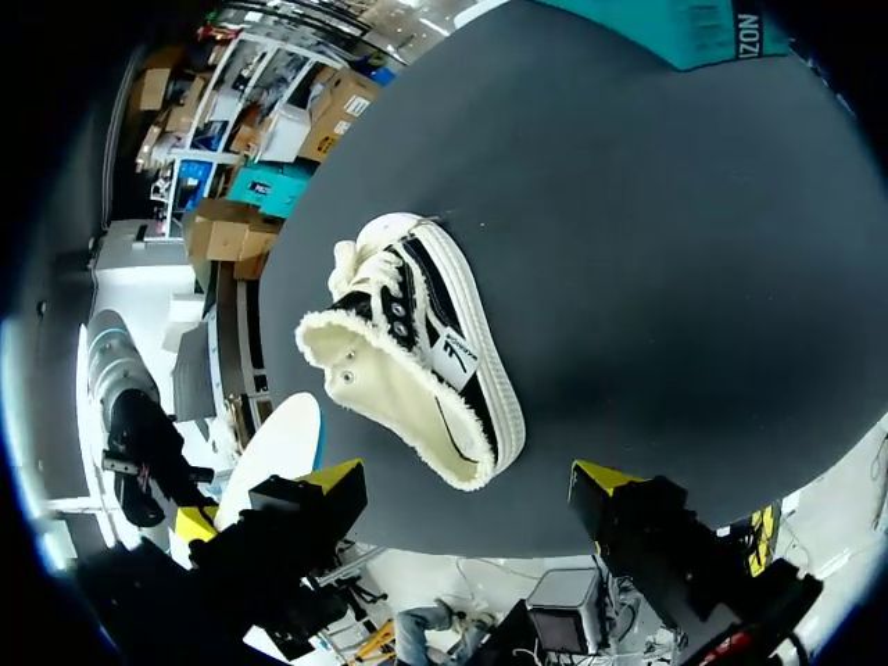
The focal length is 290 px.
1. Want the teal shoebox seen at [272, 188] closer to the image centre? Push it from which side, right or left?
Left.
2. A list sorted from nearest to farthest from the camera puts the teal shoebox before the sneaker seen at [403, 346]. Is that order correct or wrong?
Wrong.
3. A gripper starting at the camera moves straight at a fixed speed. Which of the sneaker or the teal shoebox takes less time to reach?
The sneaker.
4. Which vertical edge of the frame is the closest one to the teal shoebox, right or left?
Left.
